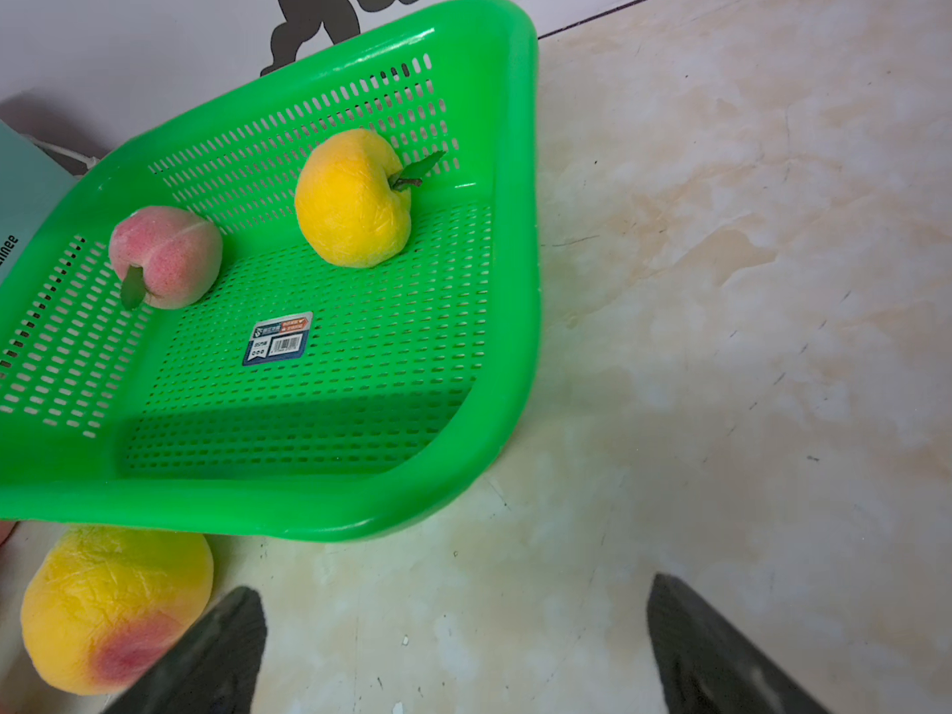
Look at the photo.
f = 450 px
**Question:** Along the gripper's pointing direction, how far is the fingertip plane from the pink peach at 171,242, in centimetres? A rough figure will do. Leave out the unit.
**Answer:** 27

**Question:** Along the gripper's pointing direction, how far is the fingertip plane from the small label at 281,336, in centimetres? A rough figure will do. Leave out the unit.
**Answer:** 23

**Question:** Along the gripper's pointing direction, how far is the fingertip plane from the green basket at 100,413, in centimetres? A rough figure will do. Leave out the unit.
**Answer:** 21

**Question:** What's the lateral misalignment of the pink peach at 171,242 relative to the jaws, in centimetres? A rough figure will do. Leave out the unit. Positive means right.
**Answer:** -22

**Question:** In the left-right direction, how far is the small label at 281,336 from the fingers, in centimetres? A rough figure will do. Leave out the unit. Count right as positive.
**Answer:** -13

**Question:** Left or right of the claw is the green basket at 100,413?
**Answer:** left

